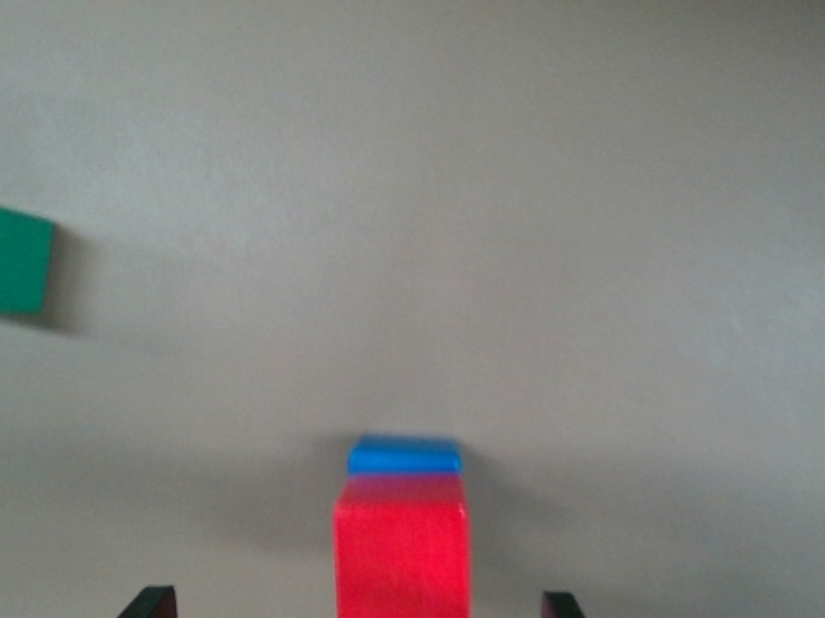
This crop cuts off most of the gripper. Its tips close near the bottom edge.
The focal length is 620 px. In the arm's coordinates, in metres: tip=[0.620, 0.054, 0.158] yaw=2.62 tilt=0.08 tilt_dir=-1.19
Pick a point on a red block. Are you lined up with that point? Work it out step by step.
Red block: pixel (402, 556)
Where the gripper would land: (382, 543)
Gap right in the image ≈ 0.006 m
Gap up in the image ≈ -0.005 m
Image right, in the arm's axes = (cos(yaw), sin(yaw)) = (cos(2.62), sin(2.62)) = (-0.867, 0.498)
Image up, in the arm's axes = (-sin(yaw), cos(yaw)) = (-0.498, -0.867)
Move = gap right × image right + gap up × image up = 0.006 × (-0.867, 0.498) + (-0.005) × (-0.498, -0.867) = (-0.003, 0.007) m
New position = tip + move = (0.620, 0.054) + (-0.003, 0.007) = (0.617, 0.061) m
Distance to move = √((-0.003)² + 0.007²) = 0.008 m
Lined up (within 0.02 m)? 0.008 < 0.02, so yes
